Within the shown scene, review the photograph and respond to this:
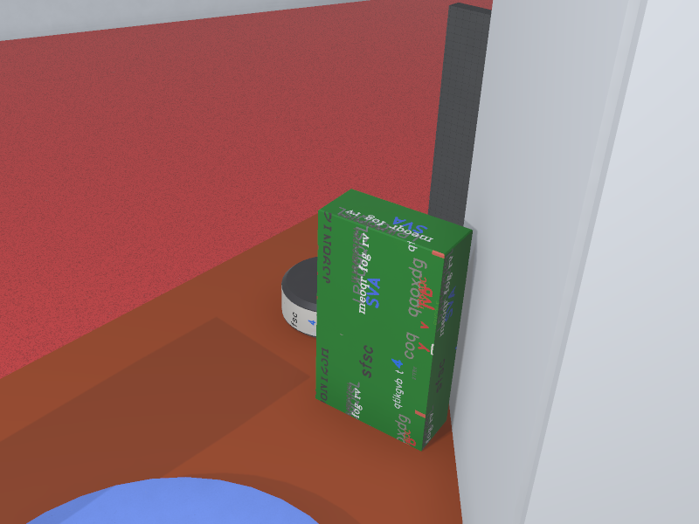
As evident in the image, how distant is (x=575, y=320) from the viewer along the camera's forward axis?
28.2cm

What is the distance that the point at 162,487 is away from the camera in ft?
1.611

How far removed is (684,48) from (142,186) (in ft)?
7.252

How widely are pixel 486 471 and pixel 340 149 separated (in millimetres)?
2217

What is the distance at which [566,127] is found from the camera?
28.9 cm

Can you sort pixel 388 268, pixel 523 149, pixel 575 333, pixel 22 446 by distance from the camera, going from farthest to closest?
pixel 22 446
pixel 388 268
pixel 523 149
pixel 575 333

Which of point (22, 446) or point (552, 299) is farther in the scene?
point (22, 446)

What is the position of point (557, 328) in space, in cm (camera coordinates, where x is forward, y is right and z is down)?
(29.2, 7.9, 2.5)

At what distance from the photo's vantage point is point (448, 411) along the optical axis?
583 millimetres

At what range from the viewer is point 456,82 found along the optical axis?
3.068 feet

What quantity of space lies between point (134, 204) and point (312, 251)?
5.145ft

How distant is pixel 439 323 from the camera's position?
0.491 metres

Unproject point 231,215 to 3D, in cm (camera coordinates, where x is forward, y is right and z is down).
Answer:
(218.4, -33.2, -13.2)

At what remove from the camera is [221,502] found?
0.485m

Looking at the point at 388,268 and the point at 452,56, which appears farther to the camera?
the point at 452,56

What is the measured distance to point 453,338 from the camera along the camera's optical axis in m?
0.523

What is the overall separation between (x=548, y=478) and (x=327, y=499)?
21.7 centimetres

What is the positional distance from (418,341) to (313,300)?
0.156 meters

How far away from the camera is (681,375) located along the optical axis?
0.968ft

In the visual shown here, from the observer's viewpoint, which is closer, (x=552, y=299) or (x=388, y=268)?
(x=552, y=299)

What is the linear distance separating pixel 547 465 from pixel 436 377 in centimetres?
19.9

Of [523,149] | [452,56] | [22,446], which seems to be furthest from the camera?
[452,56]

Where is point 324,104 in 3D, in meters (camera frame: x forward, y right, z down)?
(2.923, -0.094, -0.596)
